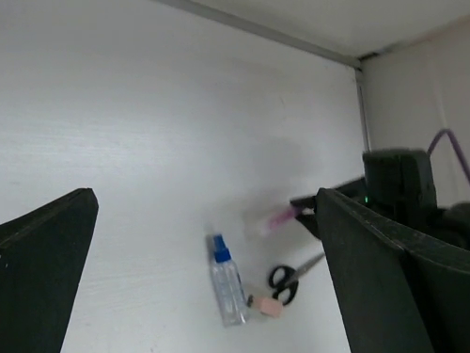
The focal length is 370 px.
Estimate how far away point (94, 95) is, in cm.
46.5
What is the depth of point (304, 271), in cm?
64.0
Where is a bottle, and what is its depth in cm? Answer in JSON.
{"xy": [224, 270], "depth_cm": 51.6}
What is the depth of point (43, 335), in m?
0.106
